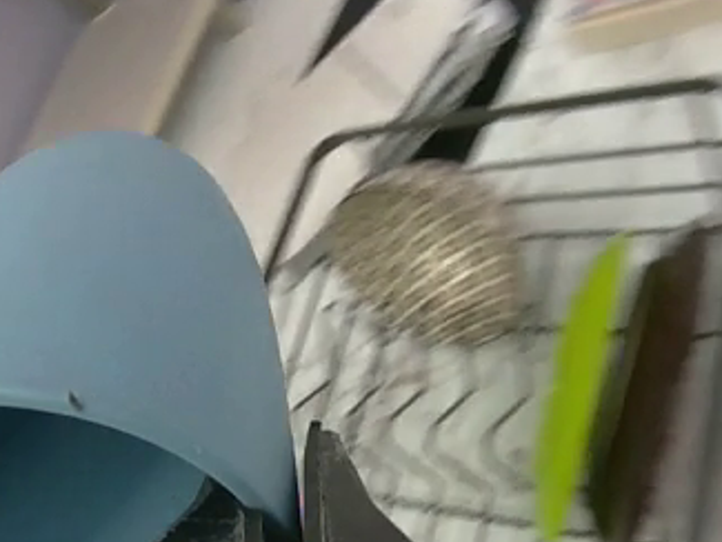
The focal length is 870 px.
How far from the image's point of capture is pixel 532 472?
0.473 metres

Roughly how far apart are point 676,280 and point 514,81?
1.072 ft

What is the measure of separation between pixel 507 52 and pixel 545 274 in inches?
7.66

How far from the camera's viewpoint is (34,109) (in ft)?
2.995

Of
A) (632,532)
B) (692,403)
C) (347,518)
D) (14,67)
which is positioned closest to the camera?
(347,518)

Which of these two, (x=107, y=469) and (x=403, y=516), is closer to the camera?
(x=107, y=469)

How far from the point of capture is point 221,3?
86.0 centimetres

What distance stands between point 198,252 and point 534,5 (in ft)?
1.830

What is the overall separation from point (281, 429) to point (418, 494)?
40.0cm

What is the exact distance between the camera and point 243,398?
117 millimetres

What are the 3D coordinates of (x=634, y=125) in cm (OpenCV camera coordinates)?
(16.6, -8.8, 55.0)

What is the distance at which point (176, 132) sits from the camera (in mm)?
853

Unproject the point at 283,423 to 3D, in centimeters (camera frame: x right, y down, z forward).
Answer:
(-1.2, 2.2, 12.6)

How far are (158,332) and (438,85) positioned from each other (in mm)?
529

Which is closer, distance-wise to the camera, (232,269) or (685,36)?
(232,269)

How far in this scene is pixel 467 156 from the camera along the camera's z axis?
0.615 meters

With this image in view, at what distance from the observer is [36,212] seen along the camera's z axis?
137 millimetres

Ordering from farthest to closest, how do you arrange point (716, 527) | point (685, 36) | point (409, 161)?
1. point (409, 161)
2. point (685, 36)
3. point (716, 527)

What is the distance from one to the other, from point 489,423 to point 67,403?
429 millimetres

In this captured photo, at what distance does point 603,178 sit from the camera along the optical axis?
543 millimetres

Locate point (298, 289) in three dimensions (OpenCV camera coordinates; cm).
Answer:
(-4.7, 1.5, 64.5)

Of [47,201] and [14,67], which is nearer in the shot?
[47,201]

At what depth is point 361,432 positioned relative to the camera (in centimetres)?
55.0
